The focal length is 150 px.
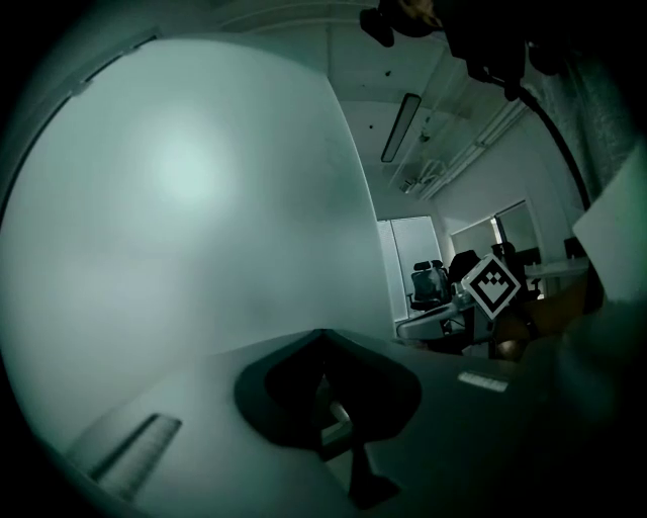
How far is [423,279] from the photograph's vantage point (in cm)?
258.4

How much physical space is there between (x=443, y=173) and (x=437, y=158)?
336 mm

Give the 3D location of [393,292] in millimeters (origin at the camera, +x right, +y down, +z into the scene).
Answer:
(1483, 786, 3004)

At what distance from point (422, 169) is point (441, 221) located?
1.379 metres

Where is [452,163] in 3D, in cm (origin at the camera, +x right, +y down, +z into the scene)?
(247.1, -177.3, 213.5)

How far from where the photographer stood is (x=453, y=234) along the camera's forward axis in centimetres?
308.8

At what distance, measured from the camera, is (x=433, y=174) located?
269.6 centimetres

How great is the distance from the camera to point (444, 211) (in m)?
3.168

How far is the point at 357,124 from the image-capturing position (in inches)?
91.07

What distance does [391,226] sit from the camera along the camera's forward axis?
3.285m

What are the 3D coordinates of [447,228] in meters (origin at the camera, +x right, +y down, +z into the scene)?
(3.109, -0.693, 3.185)

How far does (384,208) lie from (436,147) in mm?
1745

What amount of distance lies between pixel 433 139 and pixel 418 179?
100.1cm

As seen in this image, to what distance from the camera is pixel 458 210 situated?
8.962 feet

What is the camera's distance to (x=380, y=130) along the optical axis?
2401 mm

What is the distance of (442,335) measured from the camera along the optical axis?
0.175 meters
